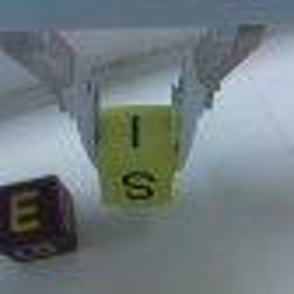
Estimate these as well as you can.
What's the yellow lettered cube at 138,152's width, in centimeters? That'd be about 3.5 centimeters.
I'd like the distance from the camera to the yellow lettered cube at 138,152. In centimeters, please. 17.5 centimeters, roughly.
